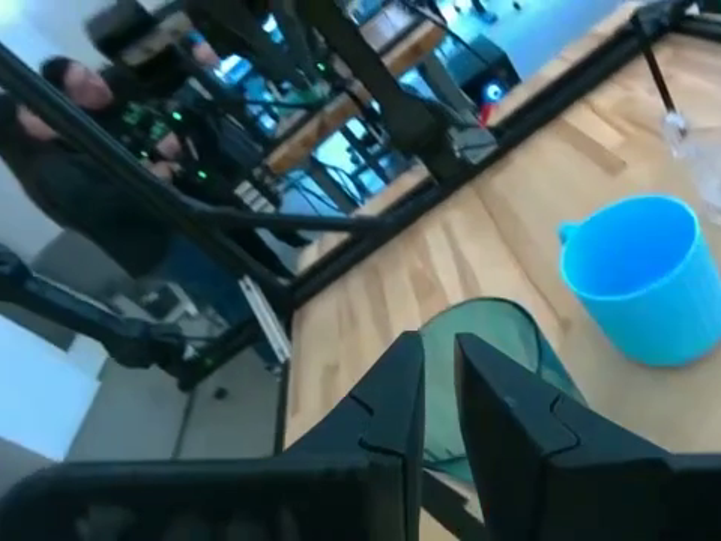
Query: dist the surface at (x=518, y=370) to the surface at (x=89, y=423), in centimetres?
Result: 444.5 cm.
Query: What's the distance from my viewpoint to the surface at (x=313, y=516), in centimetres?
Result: 3.6 cm.
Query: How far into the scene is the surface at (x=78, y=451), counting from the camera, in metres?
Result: 3.605 m.
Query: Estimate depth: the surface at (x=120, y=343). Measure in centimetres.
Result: 84.6 cm.
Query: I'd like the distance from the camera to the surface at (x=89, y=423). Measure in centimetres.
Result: 385.2 cm.
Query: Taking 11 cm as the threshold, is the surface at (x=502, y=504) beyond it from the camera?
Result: No.
